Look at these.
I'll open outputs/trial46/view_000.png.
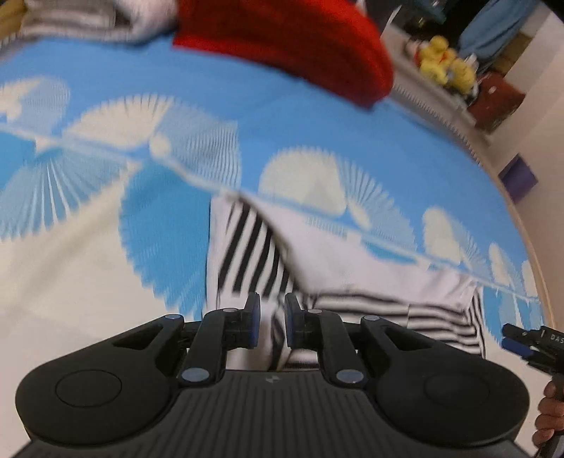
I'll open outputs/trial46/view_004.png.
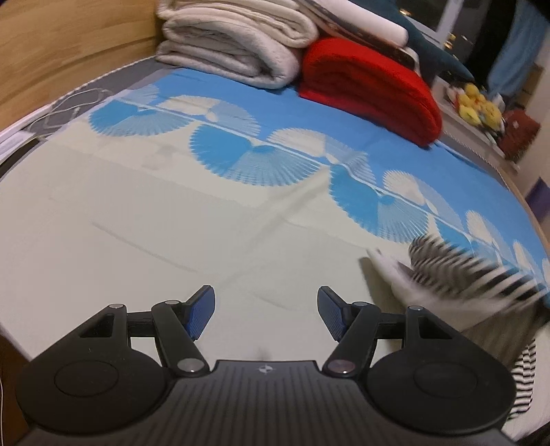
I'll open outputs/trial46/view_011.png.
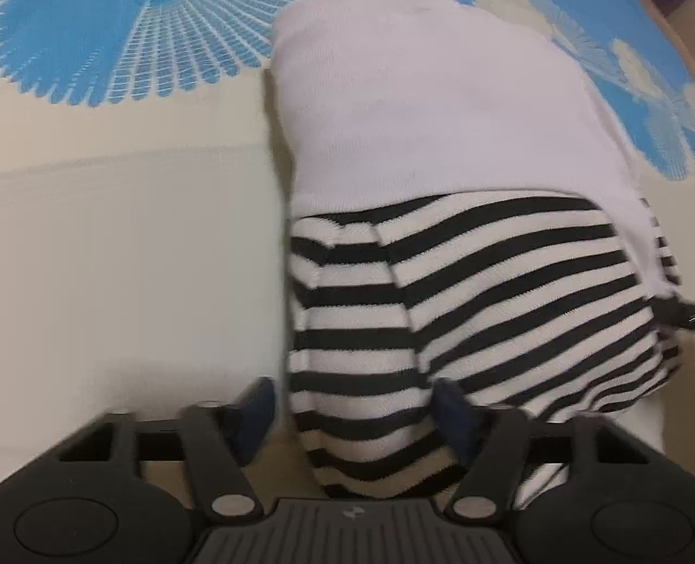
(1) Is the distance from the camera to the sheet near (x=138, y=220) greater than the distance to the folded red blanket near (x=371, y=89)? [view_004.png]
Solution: no
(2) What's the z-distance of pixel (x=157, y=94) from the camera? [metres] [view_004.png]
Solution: Roughly 0.602 m.
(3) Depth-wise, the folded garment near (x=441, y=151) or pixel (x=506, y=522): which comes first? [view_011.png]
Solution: Pixel (x=506, y=522) is nearer.
